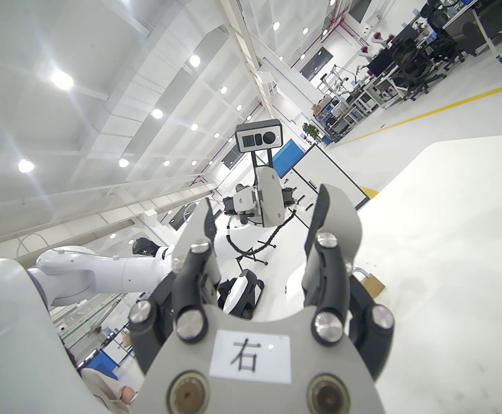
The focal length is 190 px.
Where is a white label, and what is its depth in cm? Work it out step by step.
Pixel: (241, 355)
Edges: (213, 353), (290, 360)
Size in pixels = sqrt((290 - 213)**2 + (360 - 353)**2) = 77 px
True size ~ 2.2 cm
Distance from the camera = focal length * true size / size in pixels = 190 * 2.2 / 77 = 5.4 cm
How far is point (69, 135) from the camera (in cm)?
321.6
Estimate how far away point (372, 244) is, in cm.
41.4
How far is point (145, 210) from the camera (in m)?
5.73
